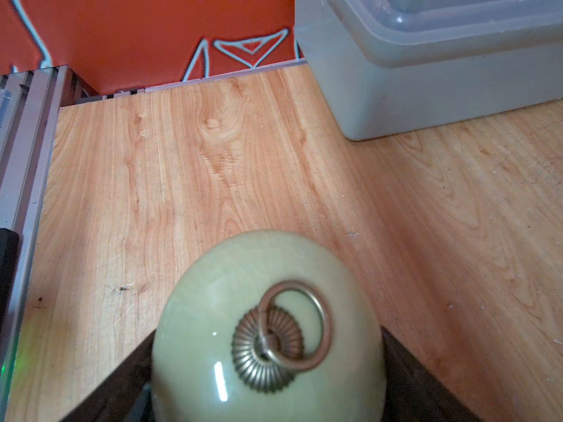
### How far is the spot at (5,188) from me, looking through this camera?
21.5 cm

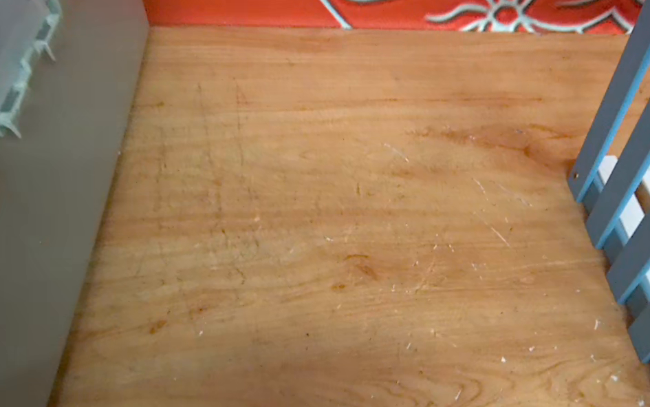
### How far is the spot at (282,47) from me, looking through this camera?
42.3 cm

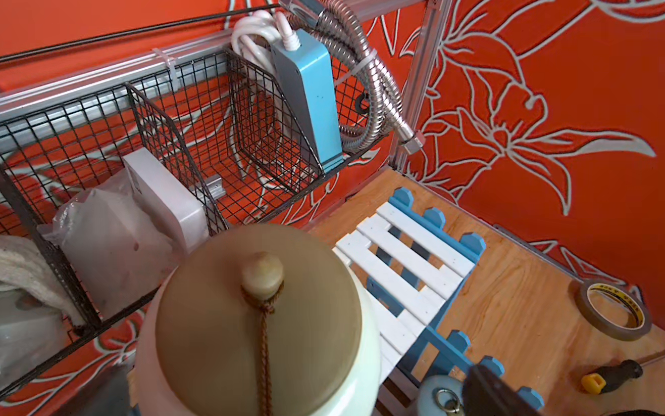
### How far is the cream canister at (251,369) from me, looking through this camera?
14.2 cm

